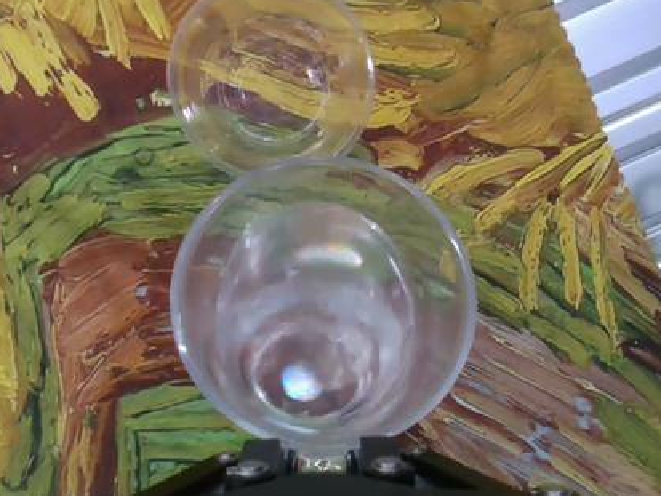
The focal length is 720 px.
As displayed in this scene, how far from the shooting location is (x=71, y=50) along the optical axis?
1.124ft

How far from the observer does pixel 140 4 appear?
34.0 cm

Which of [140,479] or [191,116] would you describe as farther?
[140,479]

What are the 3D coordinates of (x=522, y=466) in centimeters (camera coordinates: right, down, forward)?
(10.6, 12.0, 40.0)

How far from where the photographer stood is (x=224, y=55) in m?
0.35

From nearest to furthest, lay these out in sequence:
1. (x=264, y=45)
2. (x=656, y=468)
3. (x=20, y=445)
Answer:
(x=264, y=45)
(x=20, y=445)
(x=656, y=468)

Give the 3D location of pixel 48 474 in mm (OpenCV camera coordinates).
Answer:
(-147, 118, 381)

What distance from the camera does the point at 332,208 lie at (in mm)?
314

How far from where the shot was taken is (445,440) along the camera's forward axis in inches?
15.48

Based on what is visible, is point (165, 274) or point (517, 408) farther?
point (517, 408)

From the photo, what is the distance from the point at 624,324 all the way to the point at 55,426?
0.30 meters

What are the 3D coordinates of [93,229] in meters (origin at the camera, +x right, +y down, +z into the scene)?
(-0.116, -0.009, 0.356)

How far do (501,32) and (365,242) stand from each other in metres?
0.13

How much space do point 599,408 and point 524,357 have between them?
0.05 meters

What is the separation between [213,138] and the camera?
352 mm

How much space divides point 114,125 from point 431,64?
0.16 meters

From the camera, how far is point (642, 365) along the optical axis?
1.292 feet

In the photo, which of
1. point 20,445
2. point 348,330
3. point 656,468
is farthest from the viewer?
point 656,468

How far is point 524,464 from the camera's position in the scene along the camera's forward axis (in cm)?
39.9

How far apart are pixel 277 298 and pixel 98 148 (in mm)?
120

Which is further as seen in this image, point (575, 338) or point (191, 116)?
point (575, 338)

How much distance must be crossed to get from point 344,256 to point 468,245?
86 mm

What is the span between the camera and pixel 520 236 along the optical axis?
374mm
